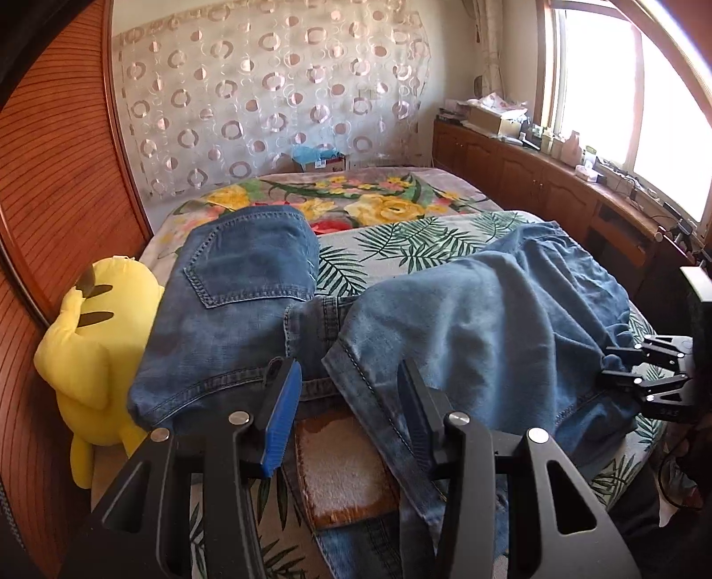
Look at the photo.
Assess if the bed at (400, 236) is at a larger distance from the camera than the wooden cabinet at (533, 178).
no
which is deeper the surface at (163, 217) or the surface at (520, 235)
the surface at (163, 217)
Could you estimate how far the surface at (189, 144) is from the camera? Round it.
5 ft
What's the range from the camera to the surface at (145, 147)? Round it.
4 ft
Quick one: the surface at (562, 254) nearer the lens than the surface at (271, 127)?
yes
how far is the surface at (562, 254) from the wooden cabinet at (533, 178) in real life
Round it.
4 ft
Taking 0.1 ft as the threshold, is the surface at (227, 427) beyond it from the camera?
yes
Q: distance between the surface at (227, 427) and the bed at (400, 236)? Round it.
1 ft
